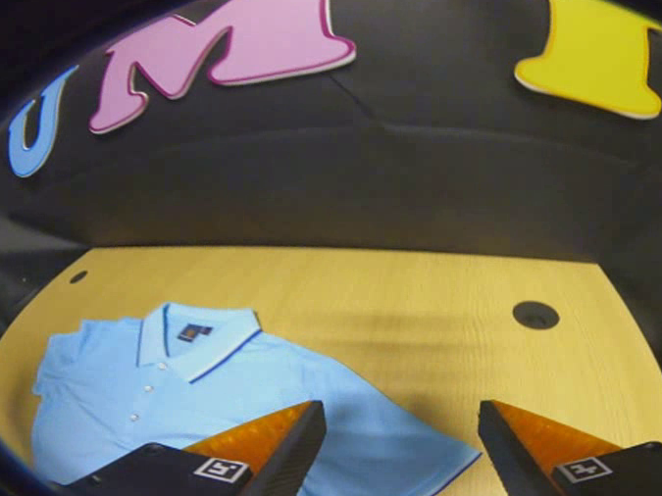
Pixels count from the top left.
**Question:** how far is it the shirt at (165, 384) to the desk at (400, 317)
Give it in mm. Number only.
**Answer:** 308

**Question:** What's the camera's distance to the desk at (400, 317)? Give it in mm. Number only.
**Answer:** 373

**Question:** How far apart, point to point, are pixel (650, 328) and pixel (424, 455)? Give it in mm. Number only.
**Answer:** 559

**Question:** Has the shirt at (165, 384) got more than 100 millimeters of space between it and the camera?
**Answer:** yes

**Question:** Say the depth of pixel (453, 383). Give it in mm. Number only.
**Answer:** 272

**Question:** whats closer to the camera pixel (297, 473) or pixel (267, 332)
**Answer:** pixel (297, 473)

